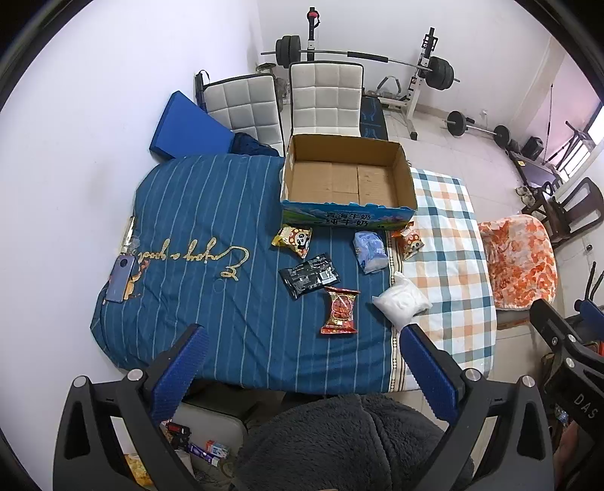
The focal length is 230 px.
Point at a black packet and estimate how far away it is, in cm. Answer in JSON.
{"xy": [315, 273], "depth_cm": 56.9}
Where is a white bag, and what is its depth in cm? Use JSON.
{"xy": [403, 299], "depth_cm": 49.7}
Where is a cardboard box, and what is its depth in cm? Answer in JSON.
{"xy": [347, 181], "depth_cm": 68.2}
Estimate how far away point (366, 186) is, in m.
0.676
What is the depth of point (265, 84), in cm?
88.0
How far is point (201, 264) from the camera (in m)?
0.584
